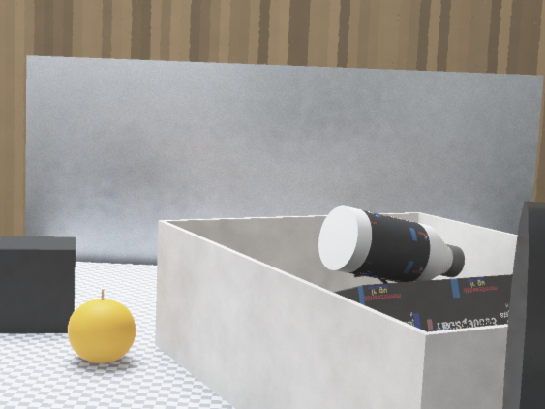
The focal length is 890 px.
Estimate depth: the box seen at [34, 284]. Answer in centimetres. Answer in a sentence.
The depth is 84.6 cm.
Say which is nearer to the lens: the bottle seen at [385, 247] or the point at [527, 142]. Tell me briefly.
The bottle seen at [385, 247].
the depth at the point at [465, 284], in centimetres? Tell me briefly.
Roughly 65.7 cm.
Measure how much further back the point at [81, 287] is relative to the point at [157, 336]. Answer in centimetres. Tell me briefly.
Something like 22.5 cm.
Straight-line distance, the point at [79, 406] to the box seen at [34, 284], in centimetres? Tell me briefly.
About 21.1 cm.
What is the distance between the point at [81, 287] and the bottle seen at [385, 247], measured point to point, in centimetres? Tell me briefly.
Around 44.2 cm, point to point.
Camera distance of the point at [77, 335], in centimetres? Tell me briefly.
75.3 cm.
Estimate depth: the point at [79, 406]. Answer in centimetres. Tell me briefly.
66.9 cm or so.
